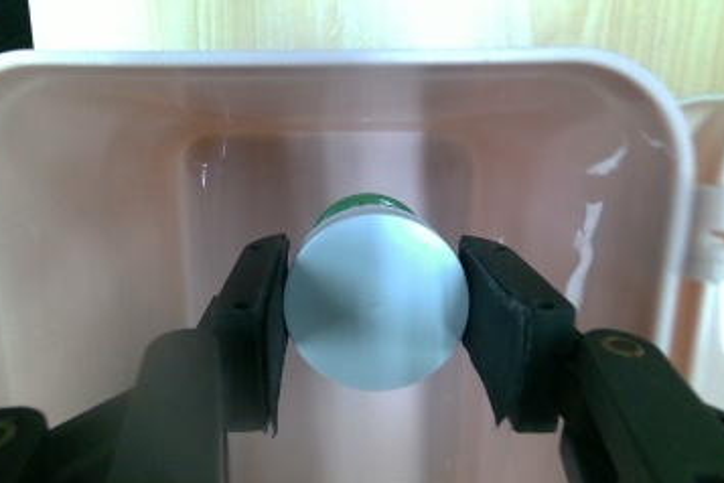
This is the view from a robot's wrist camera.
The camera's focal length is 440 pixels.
Before I do anything, I need to know how wide the can is. In millimeters, please. Tell me briefly.

About 38mm, judging by the image.

What's the camera's distance to the can? In millimeters, please. Tell me briefly.

Close to 90mm.

